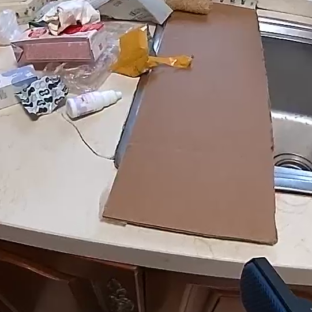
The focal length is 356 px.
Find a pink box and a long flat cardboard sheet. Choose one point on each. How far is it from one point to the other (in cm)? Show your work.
Pink box: at (57, 48), depth ≈ 48.7 cm
Long flat cardboard sheet: at (204, 119), depth ≈ 42.1 cm
Gap in the image plane ≈ 22.1 cm
Depth gap = 48.7 − 42.1 = 6.6 cm
Distance = √(gap in the image plane² + depth gap²) = √(22.1² + 6.6²) = 23.1 cm
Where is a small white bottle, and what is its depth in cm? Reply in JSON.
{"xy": [93, 103], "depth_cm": 44.6}
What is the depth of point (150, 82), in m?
0.477
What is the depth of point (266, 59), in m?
0.650
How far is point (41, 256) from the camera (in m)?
0.415
